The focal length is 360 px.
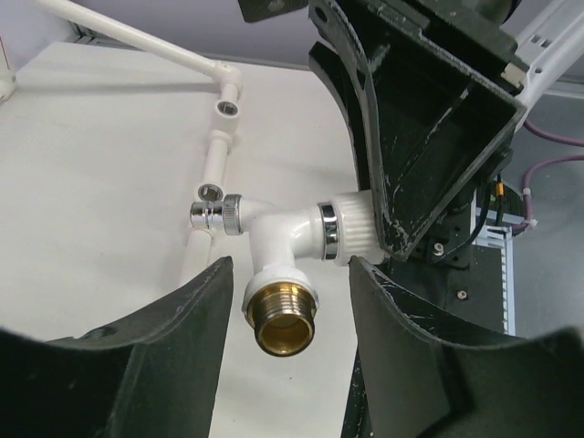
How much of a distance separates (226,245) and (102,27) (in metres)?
0.385

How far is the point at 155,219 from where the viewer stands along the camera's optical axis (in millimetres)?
450

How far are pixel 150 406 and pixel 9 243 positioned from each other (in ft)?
1.618

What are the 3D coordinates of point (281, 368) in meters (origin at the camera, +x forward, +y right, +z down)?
(0.343, -0.013, 0.141)

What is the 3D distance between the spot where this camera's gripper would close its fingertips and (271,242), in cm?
1.4

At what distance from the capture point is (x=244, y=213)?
19.0cm

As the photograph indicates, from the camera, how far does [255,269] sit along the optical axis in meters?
0.146

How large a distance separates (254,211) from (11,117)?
61.2 cm

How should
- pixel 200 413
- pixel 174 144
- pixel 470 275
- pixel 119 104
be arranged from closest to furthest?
1. pixel 200 413
2. pixel 470 275
3. pixel 174 144
4. pixel 119 104

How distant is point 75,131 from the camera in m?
0.553

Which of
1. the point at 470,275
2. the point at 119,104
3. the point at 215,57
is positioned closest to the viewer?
the point at 470,275

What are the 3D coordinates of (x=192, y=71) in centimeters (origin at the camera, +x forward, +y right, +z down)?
(63.3, -18.2, -26.8)

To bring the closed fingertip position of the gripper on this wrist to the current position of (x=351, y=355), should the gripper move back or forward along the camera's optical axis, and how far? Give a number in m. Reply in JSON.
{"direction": "forward", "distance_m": 0.199}

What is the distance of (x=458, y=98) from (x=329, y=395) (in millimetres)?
281

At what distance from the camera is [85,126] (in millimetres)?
559

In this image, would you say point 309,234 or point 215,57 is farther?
point 215,57

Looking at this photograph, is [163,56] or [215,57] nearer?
[163,56]

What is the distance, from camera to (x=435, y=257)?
38.9 centimetres

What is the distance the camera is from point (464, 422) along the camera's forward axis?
2.22 inches

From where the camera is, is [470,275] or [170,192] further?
[170,192]

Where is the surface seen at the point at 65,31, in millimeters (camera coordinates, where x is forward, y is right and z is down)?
(746, -486, -402)

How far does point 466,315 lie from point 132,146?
495mm

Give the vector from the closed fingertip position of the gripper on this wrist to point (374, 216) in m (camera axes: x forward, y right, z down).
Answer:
(0.016, 0.039, -0.020)

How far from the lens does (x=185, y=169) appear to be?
0.498 metres

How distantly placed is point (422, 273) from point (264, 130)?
12.18 inches

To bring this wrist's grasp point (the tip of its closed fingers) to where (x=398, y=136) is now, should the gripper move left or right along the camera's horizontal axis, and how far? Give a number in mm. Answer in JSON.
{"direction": "right", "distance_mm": 47}

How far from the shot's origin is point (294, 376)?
33.9cm
